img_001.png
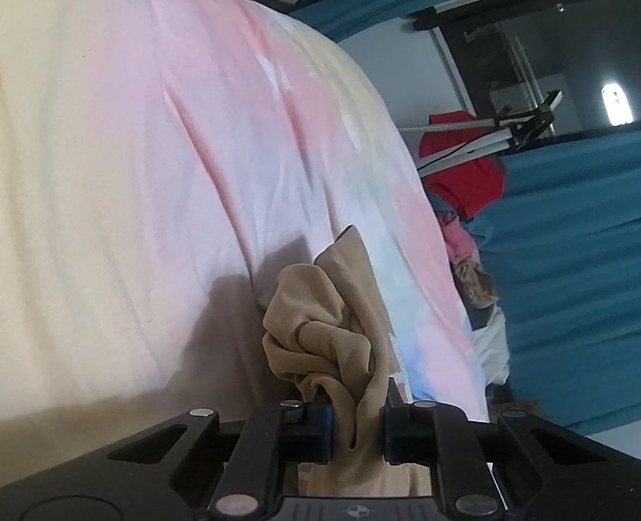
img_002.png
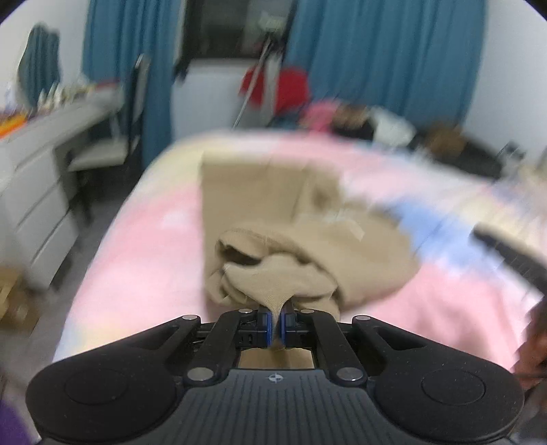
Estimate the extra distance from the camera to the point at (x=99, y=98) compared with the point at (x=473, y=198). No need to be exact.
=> 0.3 m.
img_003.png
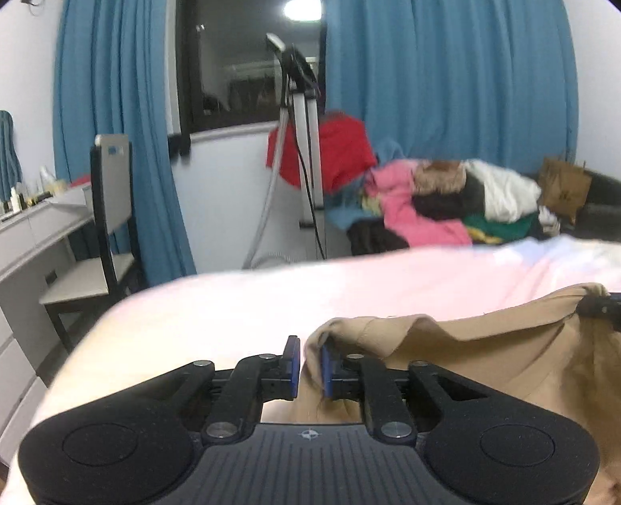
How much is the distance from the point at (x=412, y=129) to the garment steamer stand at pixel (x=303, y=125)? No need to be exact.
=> 0.6 m.
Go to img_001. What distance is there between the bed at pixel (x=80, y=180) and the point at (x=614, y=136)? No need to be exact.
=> 2.0 m.
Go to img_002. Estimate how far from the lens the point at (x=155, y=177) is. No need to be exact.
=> 0.5 m.
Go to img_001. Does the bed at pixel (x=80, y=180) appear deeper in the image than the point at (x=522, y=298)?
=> No.
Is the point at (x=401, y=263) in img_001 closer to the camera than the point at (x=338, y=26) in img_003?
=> Yes.
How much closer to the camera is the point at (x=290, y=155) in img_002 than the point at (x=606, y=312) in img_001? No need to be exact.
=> 1.0 m.
